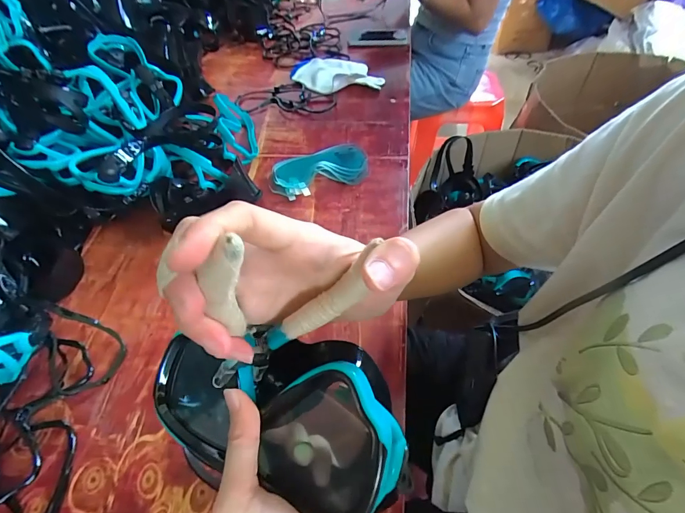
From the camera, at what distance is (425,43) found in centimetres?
107.6

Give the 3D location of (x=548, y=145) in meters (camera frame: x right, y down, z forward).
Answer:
(0.510, -0.275, 0.909)

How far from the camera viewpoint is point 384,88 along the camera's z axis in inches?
30.95

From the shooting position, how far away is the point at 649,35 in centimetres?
174.5

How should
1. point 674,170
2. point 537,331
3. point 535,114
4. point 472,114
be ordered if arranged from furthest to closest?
point 472,114, point 535,114, point 537,331, point 674,170

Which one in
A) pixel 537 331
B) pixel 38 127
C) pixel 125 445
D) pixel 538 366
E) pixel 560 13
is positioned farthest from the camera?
pixel 560 13

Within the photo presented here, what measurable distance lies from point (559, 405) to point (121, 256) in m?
0.552

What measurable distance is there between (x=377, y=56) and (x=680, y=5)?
187.0 centimetres

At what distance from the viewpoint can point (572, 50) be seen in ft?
6.772

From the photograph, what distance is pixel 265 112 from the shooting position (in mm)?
757

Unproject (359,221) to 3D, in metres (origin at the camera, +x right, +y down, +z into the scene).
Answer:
(0.025, -0.052, 0.540)

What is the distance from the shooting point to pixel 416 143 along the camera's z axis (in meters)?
1.443

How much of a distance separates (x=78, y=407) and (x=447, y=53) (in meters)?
1.168

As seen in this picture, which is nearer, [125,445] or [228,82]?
[125,445]

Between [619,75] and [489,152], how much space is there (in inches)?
28.09

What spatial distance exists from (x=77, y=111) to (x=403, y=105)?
55.3 cm

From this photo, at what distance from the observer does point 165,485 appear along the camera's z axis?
0.338 m

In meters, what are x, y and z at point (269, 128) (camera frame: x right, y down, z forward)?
(-0.145, -0.254, 0.722)

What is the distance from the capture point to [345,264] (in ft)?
0.629

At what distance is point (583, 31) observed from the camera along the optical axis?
2.052m

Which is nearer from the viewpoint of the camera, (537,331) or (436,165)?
(537,331)

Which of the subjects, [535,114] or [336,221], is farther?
[535,114]

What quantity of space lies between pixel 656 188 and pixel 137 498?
0.468 m
